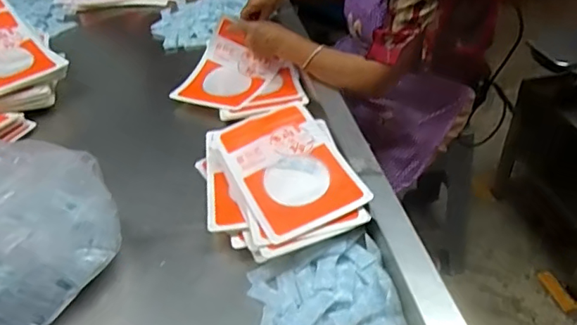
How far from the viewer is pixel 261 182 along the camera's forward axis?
0.795 m

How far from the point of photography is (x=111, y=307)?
70.2cm

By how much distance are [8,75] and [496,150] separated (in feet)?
4.552

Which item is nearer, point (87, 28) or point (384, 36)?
point (384, 36)

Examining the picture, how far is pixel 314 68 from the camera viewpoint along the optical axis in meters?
0.959

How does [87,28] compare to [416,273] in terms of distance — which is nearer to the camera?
[416,273]

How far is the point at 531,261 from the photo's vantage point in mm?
1472

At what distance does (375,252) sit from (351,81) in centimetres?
35.8

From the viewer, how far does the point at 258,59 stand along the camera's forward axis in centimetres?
108.9

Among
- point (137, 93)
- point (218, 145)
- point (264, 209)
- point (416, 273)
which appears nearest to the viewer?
point (416, 273)

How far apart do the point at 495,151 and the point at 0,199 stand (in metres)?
1.465

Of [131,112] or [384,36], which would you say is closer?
[384,36]

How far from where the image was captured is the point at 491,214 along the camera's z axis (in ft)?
5.332

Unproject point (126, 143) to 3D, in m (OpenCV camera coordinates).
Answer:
(-0.480, -0.057, 1.520)

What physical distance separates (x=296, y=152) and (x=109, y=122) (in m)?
0.830

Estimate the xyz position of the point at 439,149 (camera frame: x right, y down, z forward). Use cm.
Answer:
(32.5, -2.8, 110.7)

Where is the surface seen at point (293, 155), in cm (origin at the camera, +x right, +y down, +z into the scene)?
(0.8, -1.2, 81.5)

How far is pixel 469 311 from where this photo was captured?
52.89 inches

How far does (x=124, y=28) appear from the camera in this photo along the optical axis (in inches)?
54.56

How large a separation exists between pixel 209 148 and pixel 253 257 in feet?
0.793

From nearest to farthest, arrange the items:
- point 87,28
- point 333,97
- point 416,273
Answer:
point 416,273, point 333,97, point 87,28

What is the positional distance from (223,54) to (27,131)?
1.377ft

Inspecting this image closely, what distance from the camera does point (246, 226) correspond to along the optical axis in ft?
2.493
